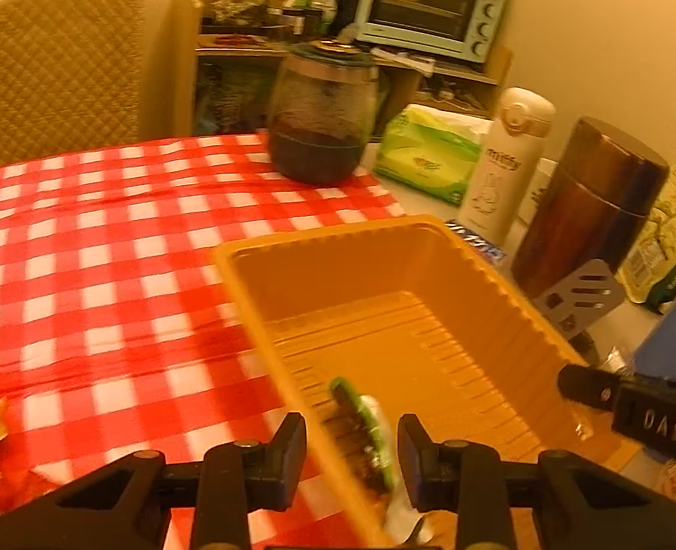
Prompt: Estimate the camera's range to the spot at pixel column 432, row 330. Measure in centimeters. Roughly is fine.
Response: 39

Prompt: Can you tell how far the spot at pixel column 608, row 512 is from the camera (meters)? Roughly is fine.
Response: 0.06

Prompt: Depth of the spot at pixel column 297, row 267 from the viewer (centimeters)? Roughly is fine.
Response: 35

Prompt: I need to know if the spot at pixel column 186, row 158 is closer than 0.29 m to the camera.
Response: no

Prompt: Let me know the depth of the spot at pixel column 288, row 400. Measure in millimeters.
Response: 233

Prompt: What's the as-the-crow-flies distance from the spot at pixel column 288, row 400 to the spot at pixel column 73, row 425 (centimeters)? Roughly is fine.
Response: 15

